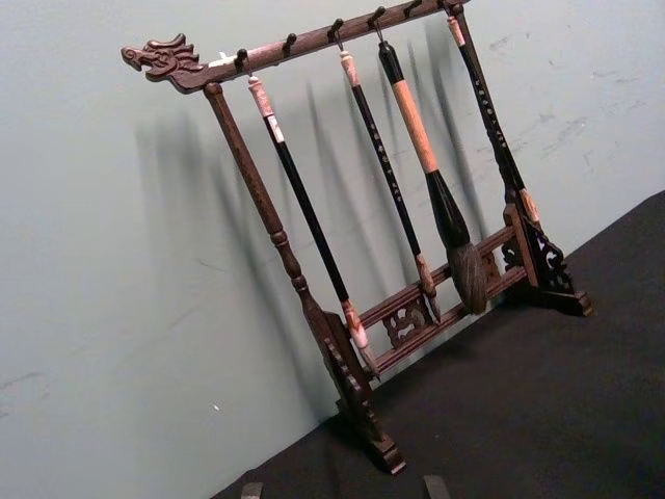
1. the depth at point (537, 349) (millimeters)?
approximately 383 millimeters
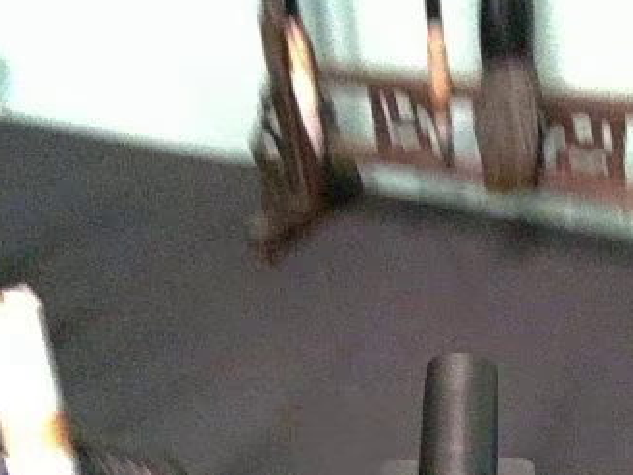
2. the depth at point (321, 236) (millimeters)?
approximately 477 millimeters
